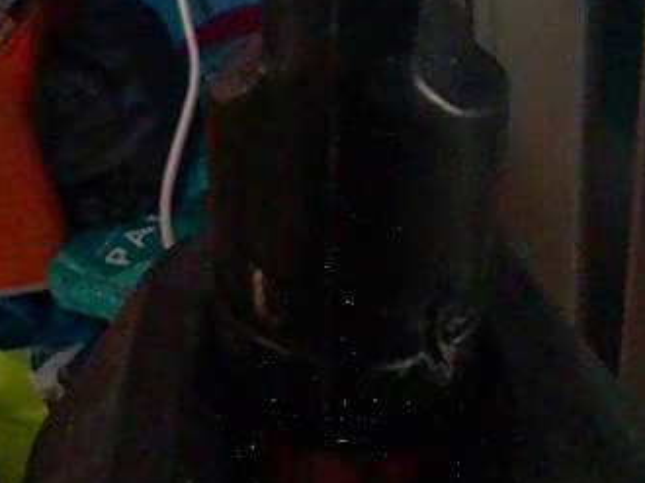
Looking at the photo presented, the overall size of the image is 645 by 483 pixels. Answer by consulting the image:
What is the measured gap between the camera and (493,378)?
6.5cm

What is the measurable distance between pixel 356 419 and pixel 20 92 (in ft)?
1.83

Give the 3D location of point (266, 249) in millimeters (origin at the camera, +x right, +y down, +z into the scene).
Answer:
(-4, 1, 60)

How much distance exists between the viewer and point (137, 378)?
0.202 feet

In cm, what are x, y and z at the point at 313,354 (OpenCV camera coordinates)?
(-0.1, 0.9, 6.3)

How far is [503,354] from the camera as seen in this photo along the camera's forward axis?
65mm

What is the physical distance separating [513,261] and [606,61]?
33.8cm

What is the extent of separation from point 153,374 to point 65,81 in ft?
1.84

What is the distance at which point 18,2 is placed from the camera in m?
0.66

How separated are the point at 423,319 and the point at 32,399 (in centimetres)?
75.4

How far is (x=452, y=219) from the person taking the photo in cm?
5.9

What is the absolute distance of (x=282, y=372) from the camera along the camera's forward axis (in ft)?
0.21

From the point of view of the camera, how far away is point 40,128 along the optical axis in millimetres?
583

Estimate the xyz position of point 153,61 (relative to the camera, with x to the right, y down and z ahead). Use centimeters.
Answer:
(-13.7, -14.6, 61.8)

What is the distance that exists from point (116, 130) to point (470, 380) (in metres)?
0.57

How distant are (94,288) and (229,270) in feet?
1.89

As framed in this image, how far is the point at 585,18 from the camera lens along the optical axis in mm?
385

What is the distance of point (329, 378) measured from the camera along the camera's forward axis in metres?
0.06
